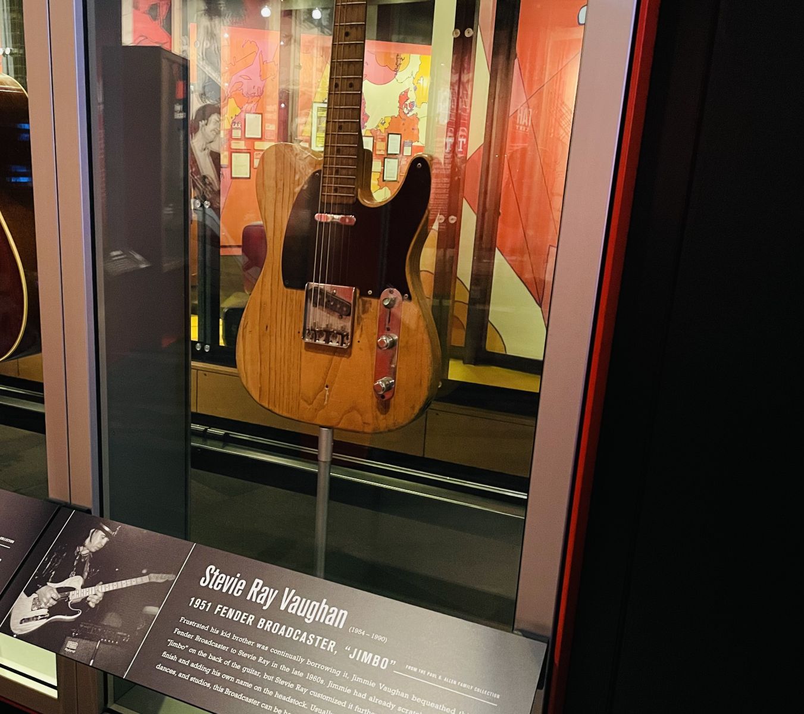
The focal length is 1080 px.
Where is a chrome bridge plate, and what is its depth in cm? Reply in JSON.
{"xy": [329, 315], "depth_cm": 148.1}
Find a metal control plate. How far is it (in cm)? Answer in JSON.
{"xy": [387, 343], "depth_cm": 145.6}
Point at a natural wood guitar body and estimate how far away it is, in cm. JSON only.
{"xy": [324, 366], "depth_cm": 149.4}
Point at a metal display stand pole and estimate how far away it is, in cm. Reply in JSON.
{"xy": [322, 497], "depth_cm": 162.6}
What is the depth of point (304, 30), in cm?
152.6
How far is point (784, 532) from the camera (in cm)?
113.7
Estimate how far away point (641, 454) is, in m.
1.171
